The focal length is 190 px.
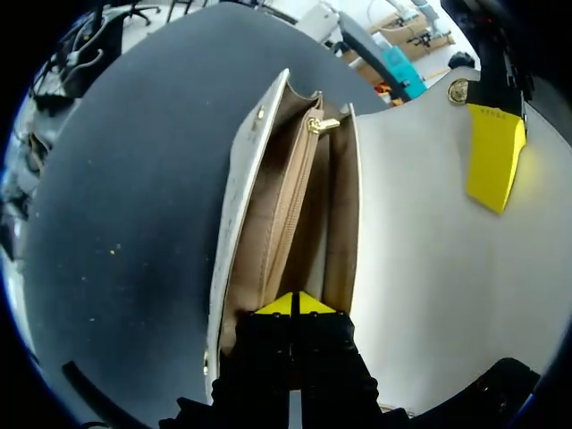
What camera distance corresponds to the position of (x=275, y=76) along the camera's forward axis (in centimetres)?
24.5

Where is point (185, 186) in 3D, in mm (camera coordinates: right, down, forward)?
(-106, -35, 158)

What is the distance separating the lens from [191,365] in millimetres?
128

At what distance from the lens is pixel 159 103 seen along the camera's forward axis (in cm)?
14.1

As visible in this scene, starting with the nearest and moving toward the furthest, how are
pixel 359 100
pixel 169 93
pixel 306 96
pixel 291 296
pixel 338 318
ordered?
pixel 338 318 < pixel 291 296 < pixel 169 93 < pixel 306 96 < pixel 359 100

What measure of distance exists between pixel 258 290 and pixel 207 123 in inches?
7.32

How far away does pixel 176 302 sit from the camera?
13.7 cm

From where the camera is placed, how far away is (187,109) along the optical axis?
16.2 cm

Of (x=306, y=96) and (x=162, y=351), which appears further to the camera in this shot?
(x=306, y=96)

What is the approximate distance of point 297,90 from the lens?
267mm

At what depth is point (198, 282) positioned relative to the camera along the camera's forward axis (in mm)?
153

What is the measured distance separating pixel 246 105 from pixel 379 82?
317.8cm

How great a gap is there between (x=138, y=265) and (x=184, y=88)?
0.681 ft

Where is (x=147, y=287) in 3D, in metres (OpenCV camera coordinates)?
(-0.132, 0.058, 0.124)

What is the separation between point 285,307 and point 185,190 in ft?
0.464

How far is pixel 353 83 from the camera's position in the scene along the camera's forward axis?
402 millimetres

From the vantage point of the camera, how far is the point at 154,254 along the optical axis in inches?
5.23

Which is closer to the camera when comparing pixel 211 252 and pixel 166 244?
pixel 166 244

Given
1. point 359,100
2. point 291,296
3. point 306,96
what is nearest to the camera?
point 291,296

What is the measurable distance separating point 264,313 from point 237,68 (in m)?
0.310

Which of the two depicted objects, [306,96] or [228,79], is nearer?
[228,79]

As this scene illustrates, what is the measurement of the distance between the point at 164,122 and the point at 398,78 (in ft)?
4.348

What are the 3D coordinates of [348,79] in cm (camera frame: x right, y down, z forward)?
(14.0, -38.2, 38.9)
